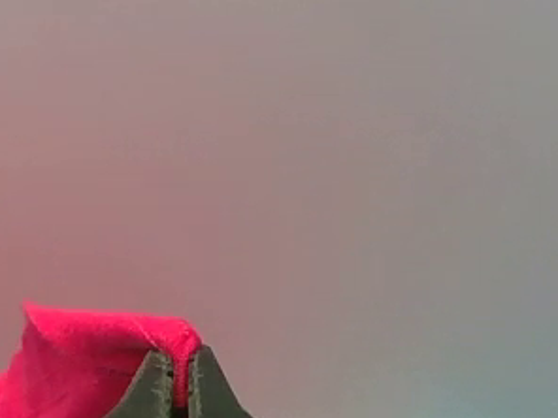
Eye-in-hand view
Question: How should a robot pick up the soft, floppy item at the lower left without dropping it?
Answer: Pinch a fold firmly

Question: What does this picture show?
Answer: A bright pinkish-red cloth is held at the tips of dark gripper fingers at the lower left, in front of a plain, blurry greyish background with a reddish tint on the left.

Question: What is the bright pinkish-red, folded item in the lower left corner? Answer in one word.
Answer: Cloth

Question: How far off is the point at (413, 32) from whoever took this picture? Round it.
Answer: Close to 20 inches.

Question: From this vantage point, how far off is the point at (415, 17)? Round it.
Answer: That's 20 inches.

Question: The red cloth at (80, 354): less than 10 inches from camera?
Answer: yes

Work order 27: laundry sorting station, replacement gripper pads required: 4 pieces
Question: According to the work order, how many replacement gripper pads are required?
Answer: 4 pieces

